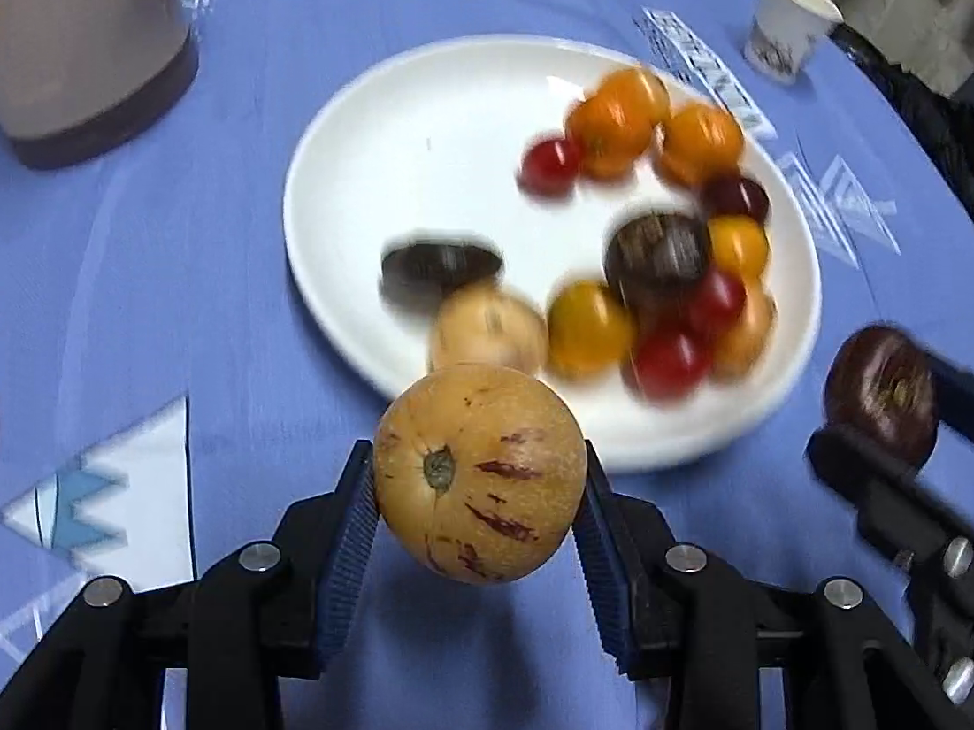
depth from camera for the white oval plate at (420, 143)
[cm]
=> Roughly 28.4 centimeters
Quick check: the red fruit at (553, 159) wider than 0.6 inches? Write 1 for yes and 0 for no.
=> 1
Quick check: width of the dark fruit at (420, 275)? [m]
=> Roughly 0.023 meters
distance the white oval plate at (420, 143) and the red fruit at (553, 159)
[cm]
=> Roughly 7.5 centimeters
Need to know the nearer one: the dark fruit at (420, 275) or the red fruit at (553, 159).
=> The dark fruit
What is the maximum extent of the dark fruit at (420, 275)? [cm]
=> Roughly 4.5 centimeters
